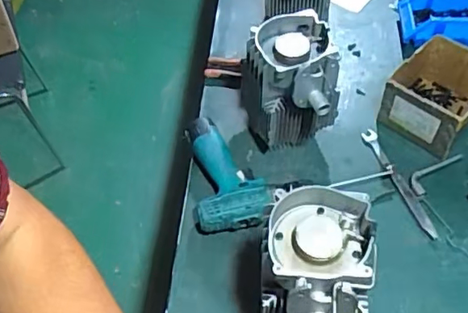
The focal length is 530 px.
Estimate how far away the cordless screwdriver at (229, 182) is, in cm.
84.6
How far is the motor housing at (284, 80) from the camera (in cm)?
84.9
